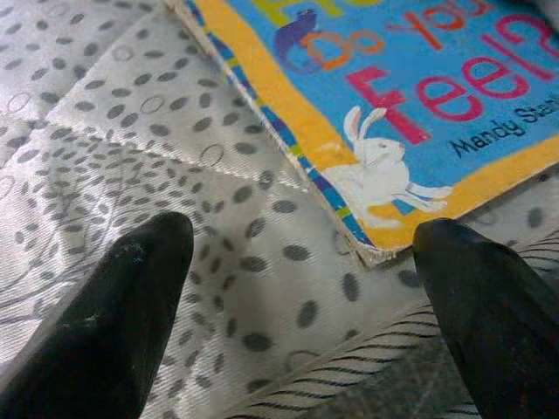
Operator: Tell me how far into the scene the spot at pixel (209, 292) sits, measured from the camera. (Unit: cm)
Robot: ~11 cm.
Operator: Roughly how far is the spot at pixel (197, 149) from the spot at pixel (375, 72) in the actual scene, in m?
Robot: ~0.08 m.
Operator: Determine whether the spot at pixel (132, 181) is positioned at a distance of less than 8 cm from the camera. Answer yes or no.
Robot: No.
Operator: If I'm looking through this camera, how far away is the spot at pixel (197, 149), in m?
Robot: ~0.13 m.
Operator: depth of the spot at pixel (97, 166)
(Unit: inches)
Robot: ~5 in.
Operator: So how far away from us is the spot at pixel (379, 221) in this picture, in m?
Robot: ~0.11 m.
